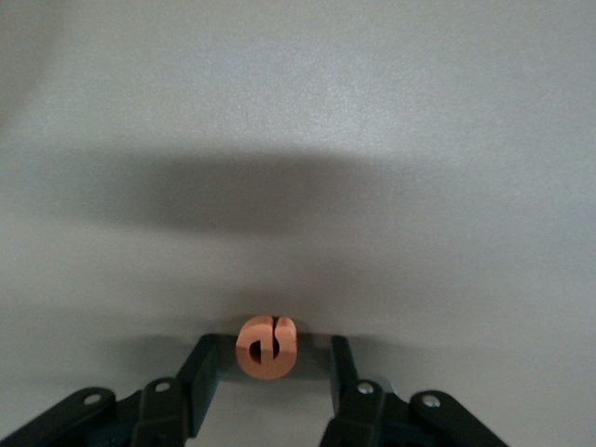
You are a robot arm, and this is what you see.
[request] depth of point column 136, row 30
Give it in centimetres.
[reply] Around 13.1 cm.
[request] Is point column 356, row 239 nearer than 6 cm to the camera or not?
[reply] No
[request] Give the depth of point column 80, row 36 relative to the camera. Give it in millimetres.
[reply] 132 mm or so.
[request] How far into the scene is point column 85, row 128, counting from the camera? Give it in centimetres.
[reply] 13.7 cm or so.
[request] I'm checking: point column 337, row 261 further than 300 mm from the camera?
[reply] No
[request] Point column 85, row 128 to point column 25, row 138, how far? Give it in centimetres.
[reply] ~2.4 cm
